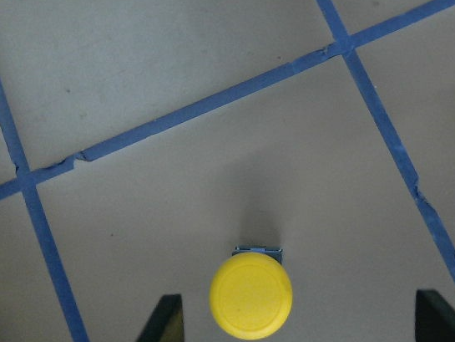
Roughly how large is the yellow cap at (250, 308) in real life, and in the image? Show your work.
True size: about 3.9 cm
Endpoints: (250, 252), (250, 339)
Size in pixels = 339 - 252 = 87 px
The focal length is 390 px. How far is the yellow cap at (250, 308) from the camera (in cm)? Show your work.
Distance = focal length * true size / size in pixels = 390 * 3.9 / 87 = 17.5 cm
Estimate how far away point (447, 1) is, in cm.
27.4
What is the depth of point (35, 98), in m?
0.28
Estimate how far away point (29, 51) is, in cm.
28.3
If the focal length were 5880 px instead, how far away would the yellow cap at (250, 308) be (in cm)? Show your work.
Distance = focal length * true size / size in pixels = 5880 * 3.9 / 87 = 263.6 cm
